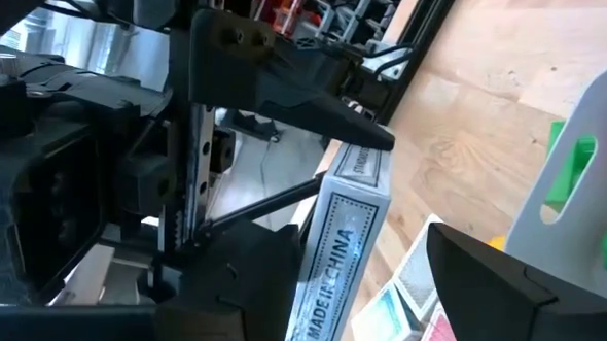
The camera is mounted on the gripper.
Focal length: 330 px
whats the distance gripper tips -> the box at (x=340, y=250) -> 1.5 cm
